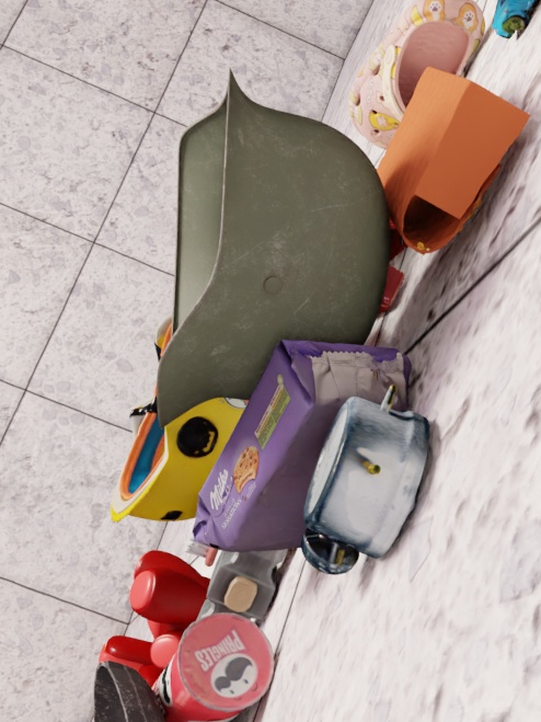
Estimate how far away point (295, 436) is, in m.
0.669
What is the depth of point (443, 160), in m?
0.681
